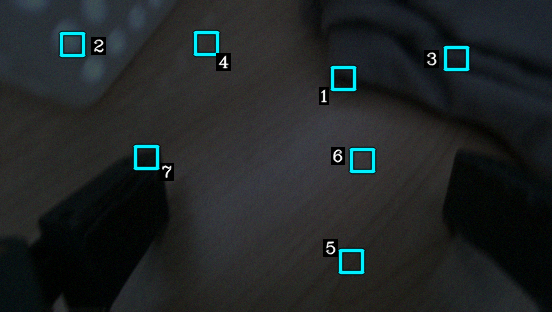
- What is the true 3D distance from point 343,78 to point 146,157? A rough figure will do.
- 8 cm
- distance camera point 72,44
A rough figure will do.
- 10 cm
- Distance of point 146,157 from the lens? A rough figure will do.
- 7 cm
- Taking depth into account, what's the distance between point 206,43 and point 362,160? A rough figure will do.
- 9 cm
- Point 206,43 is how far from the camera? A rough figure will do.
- 13 cm
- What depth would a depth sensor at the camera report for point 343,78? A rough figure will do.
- 12 cm
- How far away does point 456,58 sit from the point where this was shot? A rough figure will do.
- 10 cm
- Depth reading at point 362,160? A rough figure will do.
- 10 cm
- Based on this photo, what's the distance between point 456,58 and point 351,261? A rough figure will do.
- 8 cm
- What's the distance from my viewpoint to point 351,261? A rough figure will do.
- 9 cm
